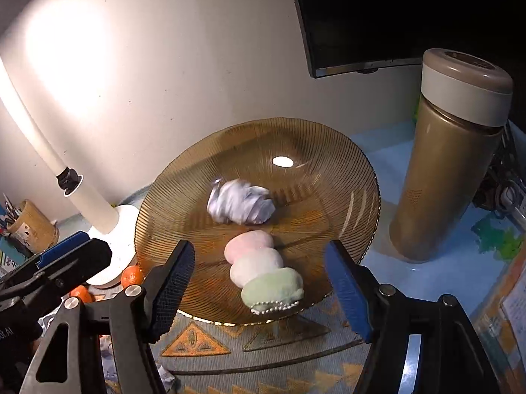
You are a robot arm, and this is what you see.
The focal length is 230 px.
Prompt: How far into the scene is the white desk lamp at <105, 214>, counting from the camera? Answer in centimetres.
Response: about 32.1 centimetres

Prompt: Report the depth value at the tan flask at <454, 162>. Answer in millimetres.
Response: about 112 millimetres

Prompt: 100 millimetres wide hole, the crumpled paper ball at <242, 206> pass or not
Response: yes

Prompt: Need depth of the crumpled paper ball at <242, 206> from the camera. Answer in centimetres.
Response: about 25.9 centimetres

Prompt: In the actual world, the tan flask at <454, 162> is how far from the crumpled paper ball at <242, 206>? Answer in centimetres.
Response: about 21.1 centimetres

